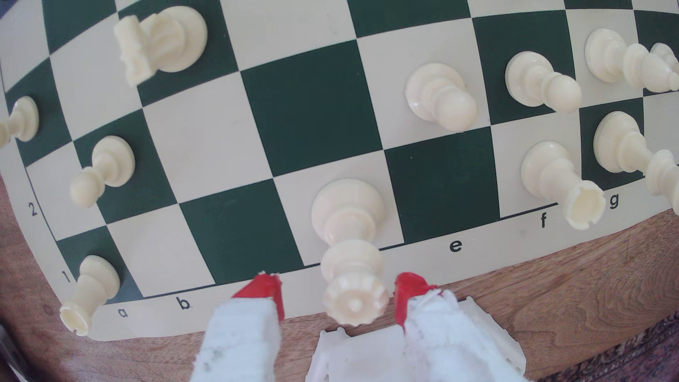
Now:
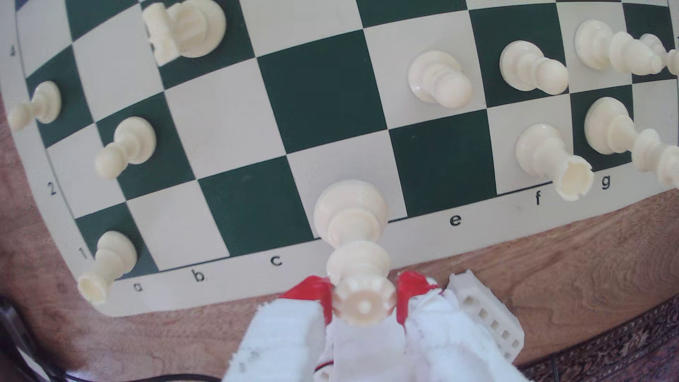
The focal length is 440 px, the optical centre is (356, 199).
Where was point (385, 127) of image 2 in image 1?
[380, 148]
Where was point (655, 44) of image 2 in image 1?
[668, 54]
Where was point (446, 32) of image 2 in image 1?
[448, 43]
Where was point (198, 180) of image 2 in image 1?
[180, 204]
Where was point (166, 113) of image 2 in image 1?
[144, 132]
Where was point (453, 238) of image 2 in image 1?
[454, 264]
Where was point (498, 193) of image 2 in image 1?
[501, 217]
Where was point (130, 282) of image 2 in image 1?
[115, 308]
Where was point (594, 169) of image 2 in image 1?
[603, 189]
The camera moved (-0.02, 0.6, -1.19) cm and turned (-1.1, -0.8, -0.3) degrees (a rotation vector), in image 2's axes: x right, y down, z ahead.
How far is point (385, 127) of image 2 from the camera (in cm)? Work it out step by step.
Match in image 1: (380, 148)
Lens distortion: small
Corrected for the turn = (380, 148) rotated by (1.1, 0.8, 0.3) degrees = (387, 140)
Disparity in y = 140 − 127 = 13 px
Pixels from centre = 140 − 199 = -59 px
Depth = (focal length × move down − pixels from centre × move ahead) / disparity = (440 × 0.6 − (-59) × (-1.19)) / 13 = (264 − 70.21) / 13 = 193.79 / 13 = 14.9 cm
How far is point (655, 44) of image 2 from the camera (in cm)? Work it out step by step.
Match in image 1: (668, 54)
Lens distortion: too large to triangulate
Estimated depth ≈ 12.5 cm
